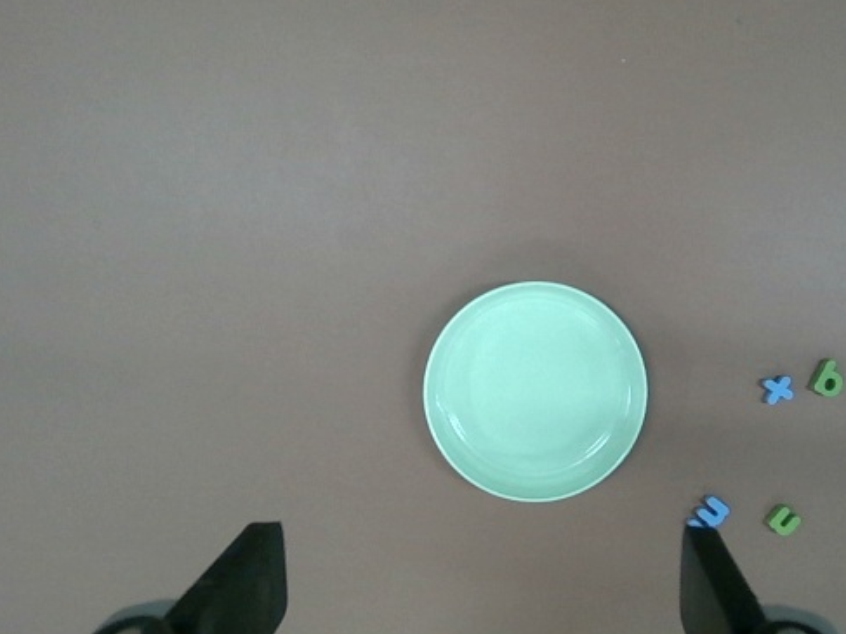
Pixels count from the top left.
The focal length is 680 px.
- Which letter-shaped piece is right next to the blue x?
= The green b
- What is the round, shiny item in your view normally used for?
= Serving or holding food
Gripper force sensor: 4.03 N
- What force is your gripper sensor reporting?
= My gripper force sensor reads 4.03 N.
- how wide is the pale mint green round plate @ (534, 391), more than 45 cm? (Y/N)
= N
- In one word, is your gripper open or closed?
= Open
